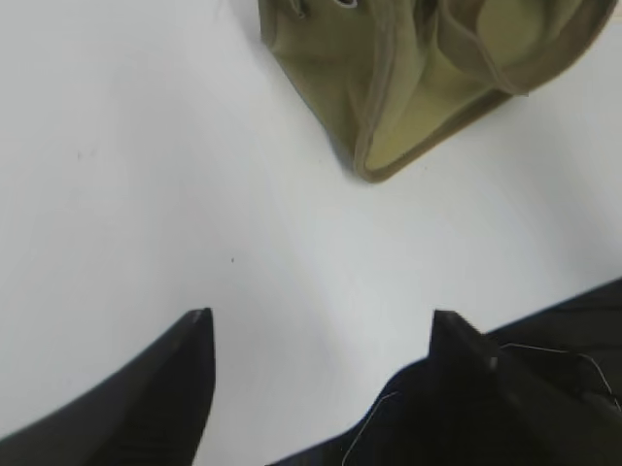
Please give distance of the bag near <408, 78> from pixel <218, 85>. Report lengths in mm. Around 167 mm.
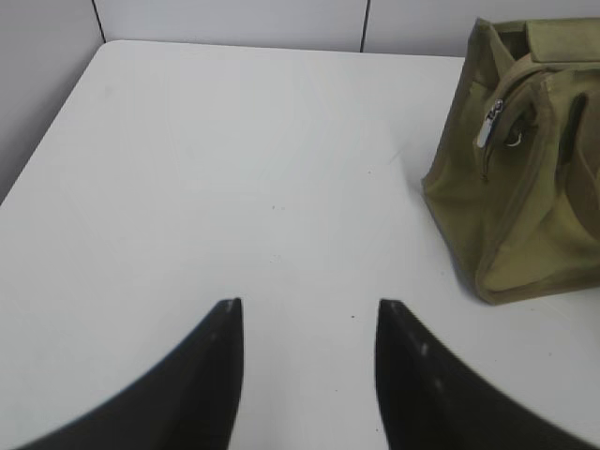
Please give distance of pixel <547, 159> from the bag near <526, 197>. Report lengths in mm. Around 31 mm.
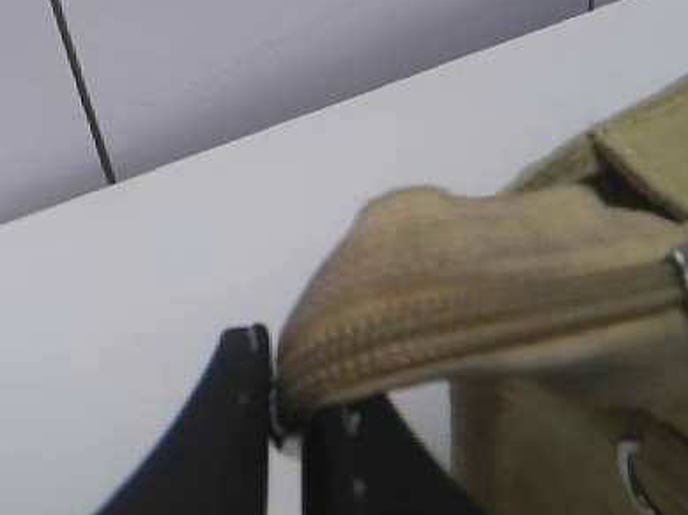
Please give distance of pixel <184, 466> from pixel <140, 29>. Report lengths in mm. Around 424 mm.
